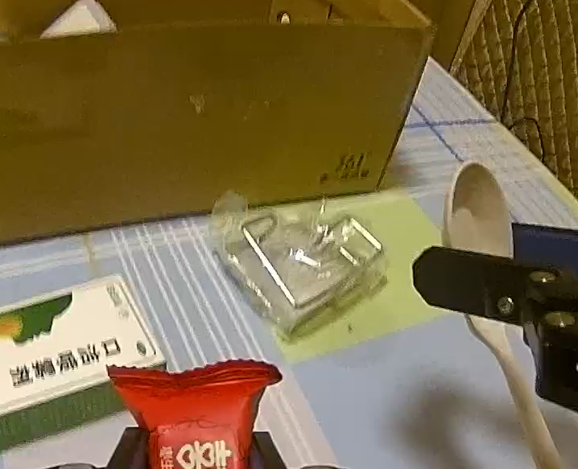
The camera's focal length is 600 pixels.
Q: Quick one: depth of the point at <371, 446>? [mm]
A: 269
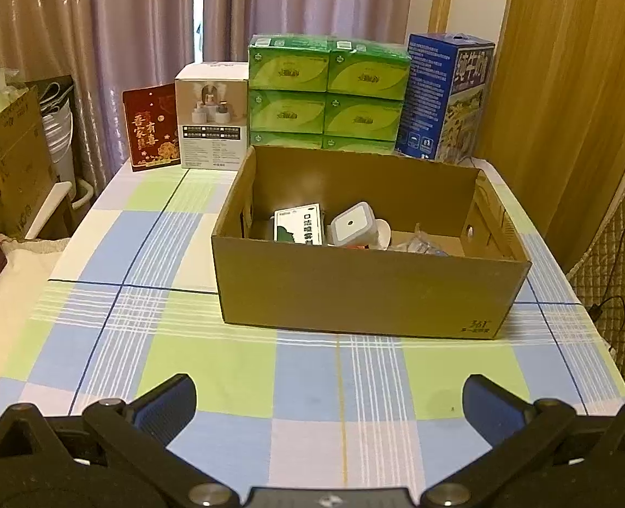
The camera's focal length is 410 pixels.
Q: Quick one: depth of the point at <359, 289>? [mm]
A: 406
